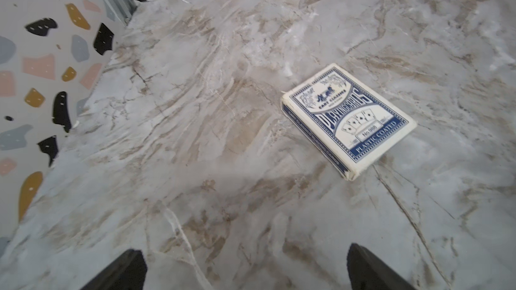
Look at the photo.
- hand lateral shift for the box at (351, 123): right 8.6 centimetres
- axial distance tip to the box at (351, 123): 9.8 centimetres
